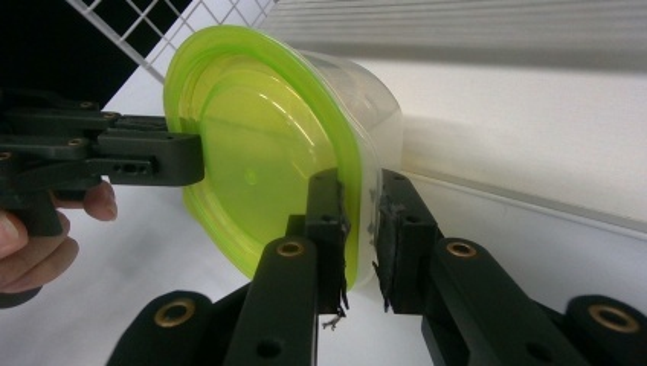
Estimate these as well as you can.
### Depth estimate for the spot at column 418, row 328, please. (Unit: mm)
162

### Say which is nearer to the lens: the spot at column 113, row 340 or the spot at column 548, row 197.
spot at column 548, row 197

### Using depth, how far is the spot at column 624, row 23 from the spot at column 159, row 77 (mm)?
318

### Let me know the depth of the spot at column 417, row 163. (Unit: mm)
191

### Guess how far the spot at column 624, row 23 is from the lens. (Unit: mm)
179

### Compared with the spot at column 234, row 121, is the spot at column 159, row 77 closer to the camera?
Nope.

